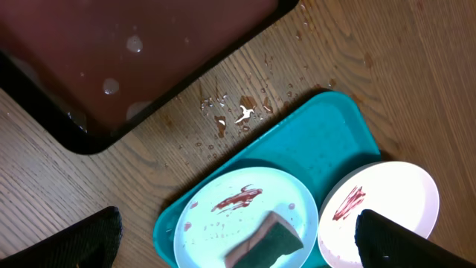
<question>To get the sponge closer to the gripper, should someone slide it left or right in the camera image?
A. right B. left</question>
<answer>B.</answer>
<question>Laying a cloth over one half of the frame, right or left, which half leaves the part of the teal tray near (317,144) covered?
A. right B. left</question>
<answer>A.</answer>
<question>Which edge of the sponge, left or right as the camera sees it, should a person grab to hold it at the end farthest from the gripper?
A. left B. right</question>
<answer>B.</answer>
